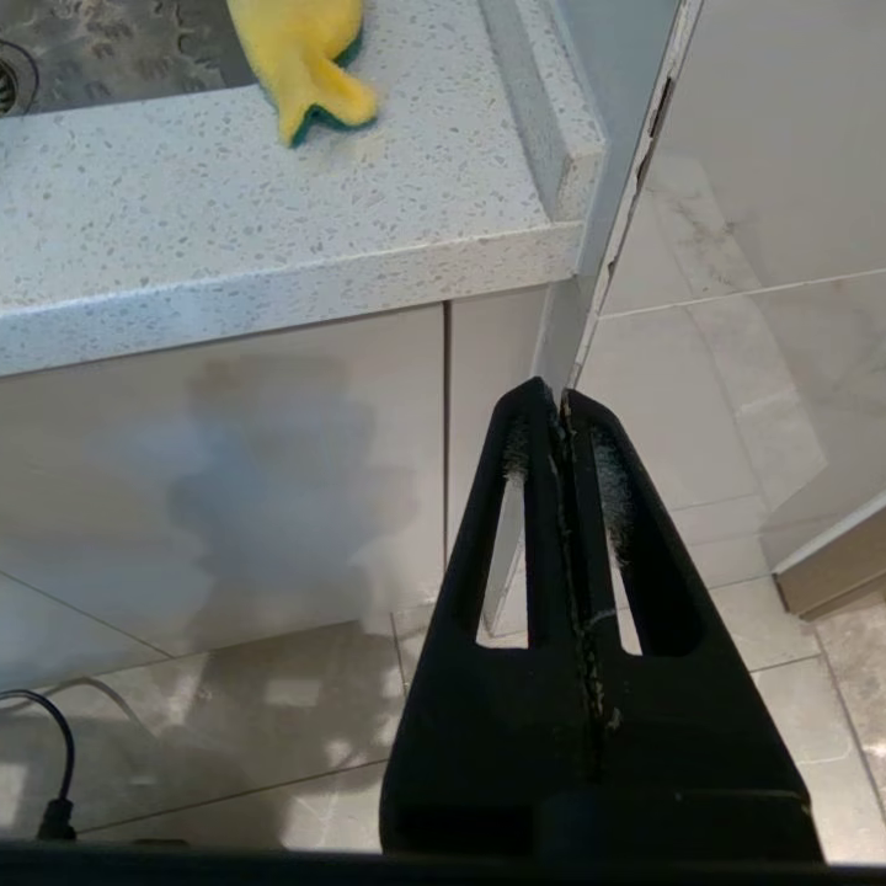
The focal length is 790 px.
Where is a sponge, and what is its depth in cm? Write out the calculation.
Location: (303, 54)
Edges: (253, 75), (355, 45)
Apparent size = √((355 - 253)² + (75 - 45)²) = 106 px
Physical size ≈ 4.8 cm
Distance = focal length · physical size / apparent size = 790 · 4.8 / 106 = 35.8 cm
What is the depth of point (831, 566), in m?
1.00
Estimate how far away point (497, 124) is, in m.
0.34
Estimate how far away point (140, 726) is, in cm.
98.1
